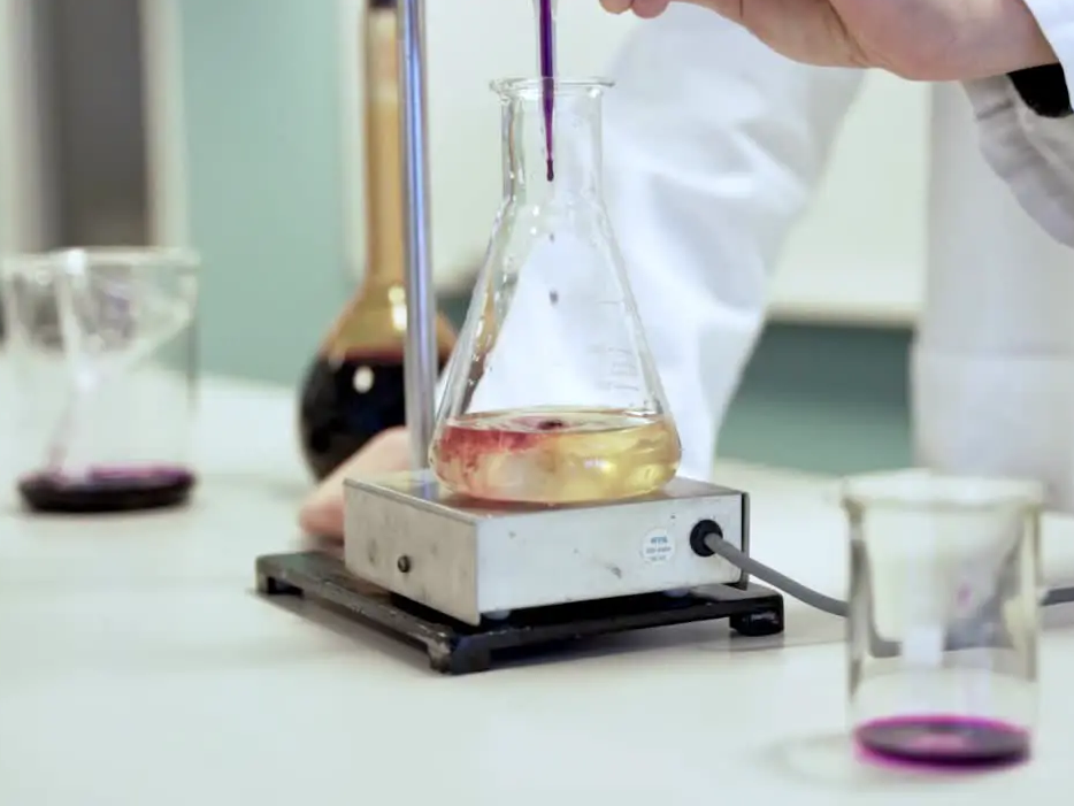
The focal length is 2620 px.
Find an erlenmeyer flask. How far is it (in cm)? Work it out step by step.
Position in the image: (552, 332)
Edges: (552, 82), (554, 503)
Size in the image = sqrt((554 - 552)^2 + (503 - 82)^2) = 421 px
Actual size: about 14.5 cm
Depth = focal length * actual size / size in the image = 2620 * 14.5 / 421 = 90.2 cm
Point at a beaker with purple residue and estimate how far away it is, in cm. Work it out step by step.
Position in the image: (943, 619)
Edges: (941, 477), (946, 767)
Size in the image = sqrt((946 - 941)^2 + (767 - 477)^2) = 290 px
Actual size: about 8.2 cm
Depth = focal length * actual size / size in the image = 2620 * 8.2 / 290 = 74.1 cm
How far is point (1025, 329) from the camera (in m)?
1.228
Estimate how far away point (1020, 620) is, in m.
0.748
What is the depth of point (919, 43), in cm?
92.9
